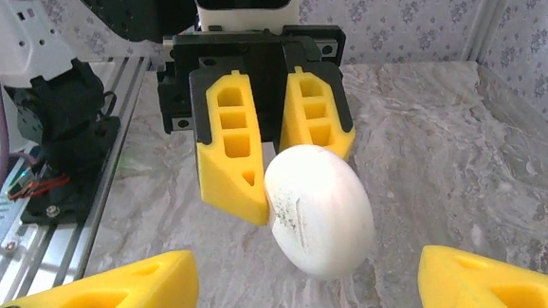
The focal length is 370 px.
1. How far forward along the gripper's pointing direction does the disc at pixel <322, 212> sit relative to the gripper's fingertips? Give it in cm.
For the fingertips to be even with the disc at pixel <322, 212>, the arm must advance 2.4 centimetres.
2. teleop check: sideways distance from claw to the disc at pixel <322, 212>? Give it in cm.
The horizontal offset in the image from the tool tip to the disc at pixel <322, 212> is 0.5 centimetres to the right.
